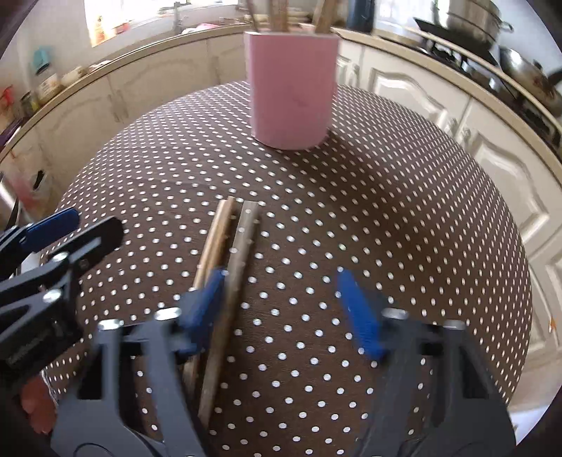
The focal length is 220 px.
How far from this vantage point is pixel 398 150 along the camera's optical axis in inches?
8.33

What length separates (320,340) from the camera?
0.343 ft

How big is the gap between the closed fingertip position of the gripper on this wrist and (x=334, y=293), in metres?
0.033

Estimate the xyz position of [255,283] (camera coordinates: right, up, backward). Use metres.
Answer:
(-0.016, -0.041, -0.125)

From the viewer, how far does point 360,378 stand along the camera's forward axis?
89 mm

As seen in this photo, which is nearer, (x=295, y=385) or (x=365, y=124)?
(x=295, y=385)

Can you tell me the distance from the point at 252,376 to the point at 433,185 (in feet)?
0.737

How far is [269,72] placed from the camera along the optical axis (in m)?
0.146

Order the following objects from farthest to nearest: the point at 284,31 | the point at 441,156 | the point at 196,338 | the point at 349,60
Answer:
the point at 349,60 → the point at 441,156 → the point at 284,31 → the point at 196,338

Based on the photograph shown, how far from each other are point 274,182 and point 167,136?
15.8 centimetres

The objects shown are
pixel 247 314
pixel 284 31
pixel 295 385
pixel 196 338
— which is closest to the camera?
pixel 196 338

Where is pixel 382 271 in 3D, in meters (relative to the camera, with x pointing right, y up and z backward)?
(0.066, -0.037, -0.129)

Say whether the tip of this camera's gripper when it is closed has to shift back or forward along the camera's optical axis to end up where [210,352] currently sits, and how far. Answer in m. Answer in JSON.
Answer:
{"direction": "back", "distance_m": 0.032}

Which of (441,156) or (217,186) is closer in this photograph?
(217,186)

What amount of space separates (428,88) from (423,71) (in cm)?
5.3

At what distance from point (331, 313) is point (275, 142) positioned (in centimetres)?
15.7

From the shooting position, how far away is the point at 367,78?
618 millimetres

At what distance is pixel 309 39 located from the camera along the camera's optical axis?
119mm

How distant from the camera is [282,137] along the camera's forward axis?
19.4 cm

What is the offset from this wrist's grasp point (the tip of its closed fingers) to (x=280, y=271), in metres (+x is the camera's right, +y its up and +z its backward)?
(-0.002, 0.002, -0.001)

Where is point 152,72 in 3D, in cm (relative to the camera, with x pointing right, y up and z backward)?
(-52.3, 57.5, -60.9)

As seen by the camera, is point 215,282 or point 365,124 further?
point 365,124

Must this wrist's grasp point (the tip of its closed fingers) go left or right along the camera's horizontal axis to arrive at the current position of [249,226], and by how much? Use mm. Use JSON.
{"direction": "left", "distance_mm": 24}

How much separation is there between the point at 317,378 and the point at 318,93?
20.5 centimetres

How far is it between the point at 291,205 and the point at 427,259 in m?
0.114

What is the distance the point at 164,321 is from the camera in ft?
0.214

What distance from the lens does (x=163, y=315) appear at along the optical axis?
0.068m
